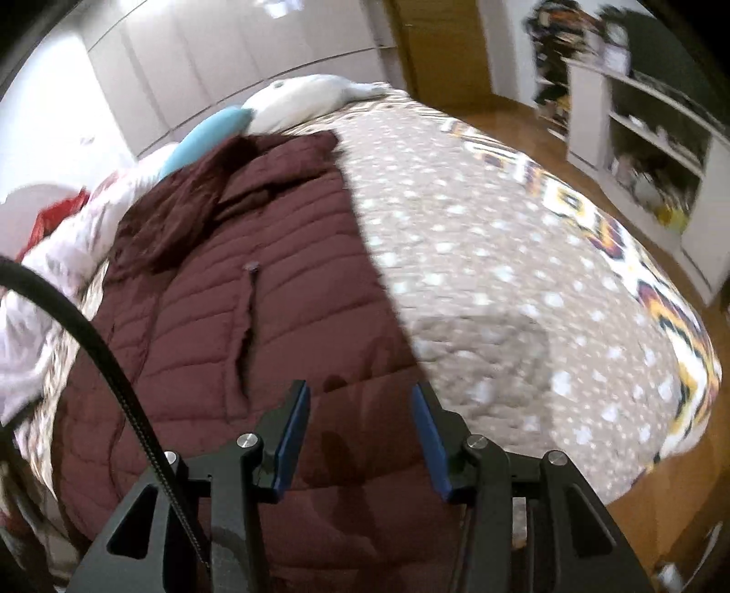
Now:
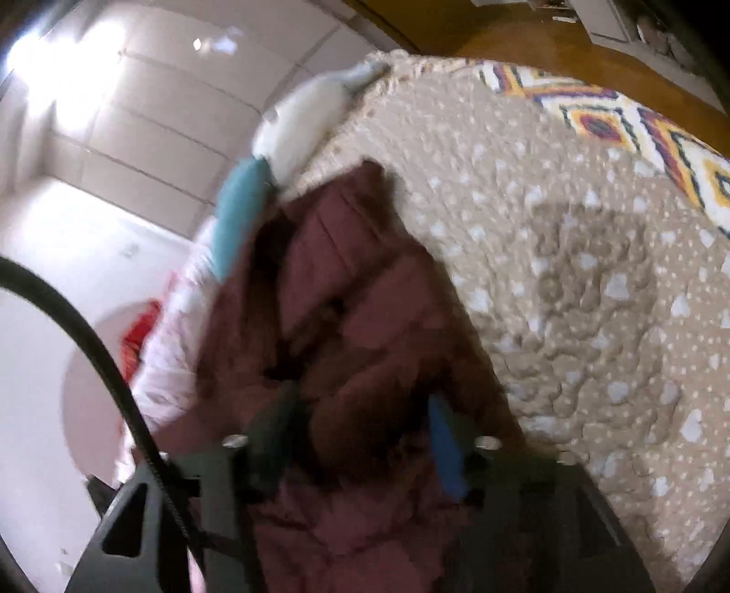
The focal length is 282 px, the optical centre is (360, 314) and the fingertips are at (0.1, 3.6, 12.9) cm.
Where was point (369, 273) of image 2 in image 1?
[306, 175]
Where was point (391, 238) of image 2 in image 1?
[329, 165]
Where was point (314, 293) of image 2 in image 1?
[260, 179]
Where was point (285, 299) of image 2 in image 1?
[236, 179]
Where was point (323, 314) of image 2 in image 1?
[258, 195]
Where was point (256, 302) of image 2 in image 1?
[214, 175]
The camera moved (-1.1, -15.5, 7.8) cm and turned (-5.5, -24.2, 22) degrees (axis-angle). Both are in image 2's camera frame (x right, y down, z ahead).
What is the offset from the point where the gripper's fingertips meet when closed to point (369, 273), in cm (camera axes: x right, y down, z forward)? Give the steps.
In image 1: (306, 175)
Lens distortion: too large to triangulate
Depth by eye: about 24.0 cm
Right of the camera = (x - centre x) * depth / focal length = (369 - 360) * 24.0 / 282 = 0.8 cm
Down from the camera = (y - centre y) * depth / focal length = (273 - 314) * 24.0 / 282 = -3.5 cm
From the fingertips = (right, down, depth) - fingertips = (0.8, -3.5, 24.0) - (0.1, 3.6, 12.9) = (0.7, -7.1, 11.1) cm
If I closed now, would that point be between the fingertips? no
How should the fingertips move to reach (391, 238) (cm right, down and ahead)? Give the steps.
In image 1: (329, 165)
Lens distortion: too large to triangulate
Depth by eye: about 23.5 cm
Right of the camera: about 2.7 cm
Down from the camera: about -6.6 cm
From the fingertips = (right, down, depth) - fingertips = (2.7, -6.6, 23.5) - (0.1, 3.6, 12.9) = (2.6, -10.2, 10.6) cm
If I closed now, would that point be between the fingertips? no
